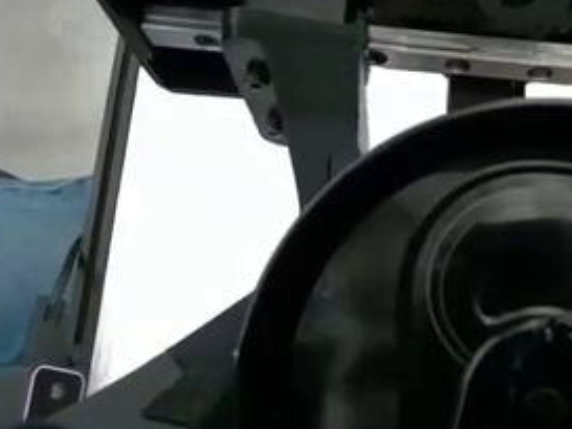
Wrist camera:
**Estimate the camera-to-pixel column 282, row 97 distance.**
14.7 centimeters.

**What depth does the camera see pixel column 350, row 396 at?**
7.4 centimeters.

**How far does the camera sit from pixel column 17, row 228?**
66.3 centimeters.

